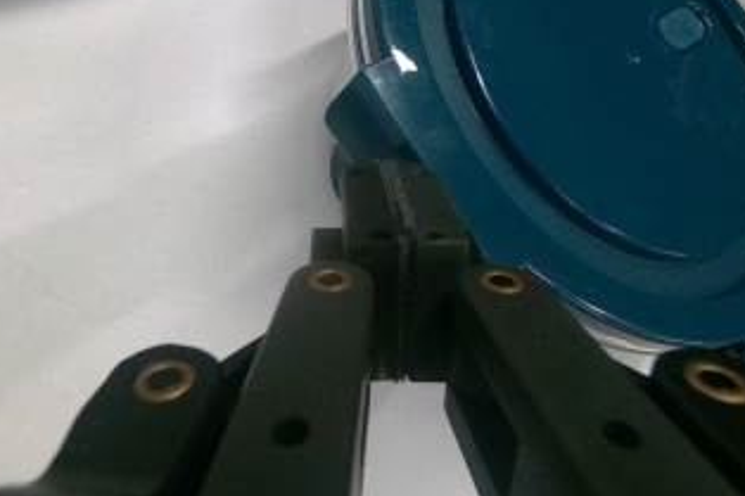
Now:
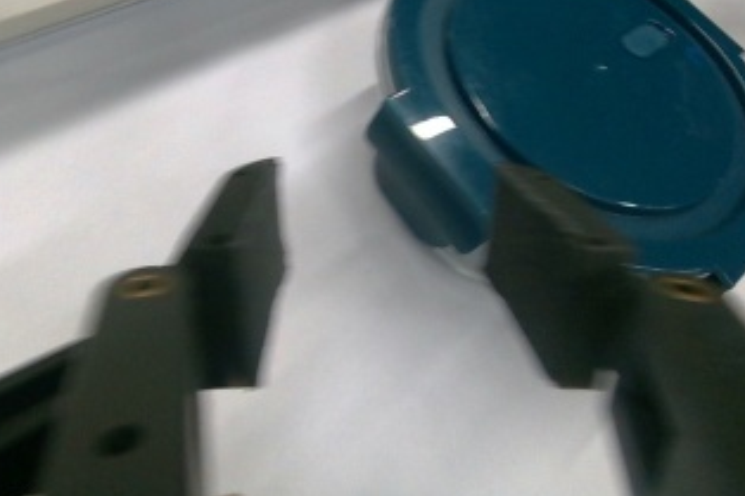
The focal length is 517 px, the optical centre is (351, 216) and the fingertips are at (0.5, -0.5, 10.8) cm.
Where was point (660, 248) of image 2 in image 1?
[680, 307]
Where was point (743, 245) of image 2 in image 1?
out of view
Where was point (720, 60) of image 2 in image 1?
out of view
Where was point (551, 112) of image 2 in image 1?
[573, 114]
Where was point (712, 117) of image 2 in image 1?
out of view
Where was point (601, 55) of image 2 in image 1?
[632, 42]
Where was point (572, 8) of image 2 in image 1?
out of view
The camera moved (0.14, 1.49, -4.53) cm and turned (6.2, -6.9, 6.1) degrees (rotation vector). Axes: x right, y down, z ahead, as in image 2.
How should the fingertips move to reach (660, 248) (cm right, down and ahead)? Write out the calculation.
In image 1: (680, 307)
Lens distortion: small
With the camera's turn undone = (680, 307) rotated by (-6.2, 6.9, -6.1) degrees = (797, 334)
Parallax in x = 797 - 660 = 137 px
Pixels from centre = 797 - 351 = 446 px
Depth = (focal length * move right - pixels from centre * move ahead) / parallax = (517 * 0.14 - 446 * (-4.53)) / 137 = (72.38 - (-2020.38)) / 137 = 2092.76 / 137 = 15.3 cm
Right of the camera = (x - centre x) * depth / focal length = (660 - 351) * 15.3 / 517 = 9.1 cm
Down from the camera = (y - centre y) * depth / focal length = (248 - 216) * 15.3 / 517 = 0.9 cm
From the fingertips = (right, down, depth) - fingertips = (9.1, 0.9, 15.3) - (0.5, -0.5, 10.8) = (8.6, 1.4, 4.5) cm
Between the fingers? no
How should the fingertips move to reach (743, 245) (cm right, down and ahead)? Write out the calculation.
In image 1: out of view, so can't triangulate
Estimated depth ≈ 15.9 cm
Right of the camera = (x - centre x) * depth / focal length = (743 - 351) * 15.9 / 517 = 12.1 cm
Down from the camera = (y - centre y) * depth / focal length = (245 - 216) * 15.9 / 517 = 0.9 cm
From the fingertips = (right, down, depth) - fingertips = (12.1, 0.9, 15.9) - (0.5, -0.5, 10.8) = (11.6, 1.4, 5.1) cm
Between the fingers? no
